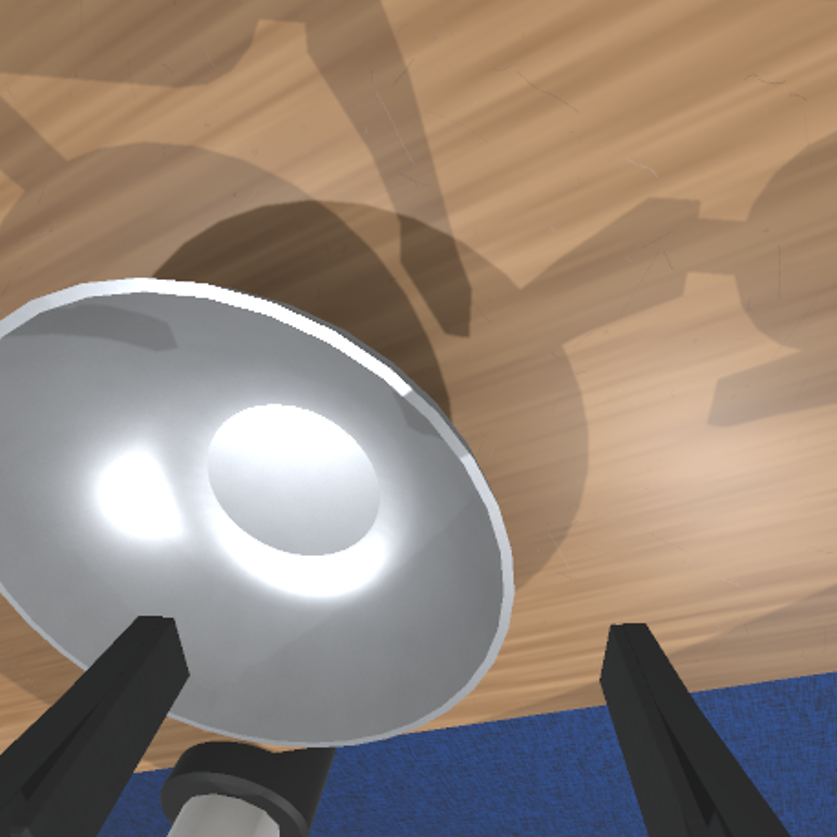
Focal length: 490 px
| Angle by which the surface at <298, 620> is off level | 42° |
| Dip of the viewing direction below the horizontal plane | 63° |
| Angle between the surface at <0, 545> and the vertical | 15° |
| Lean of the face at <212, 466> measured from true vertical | 89° |
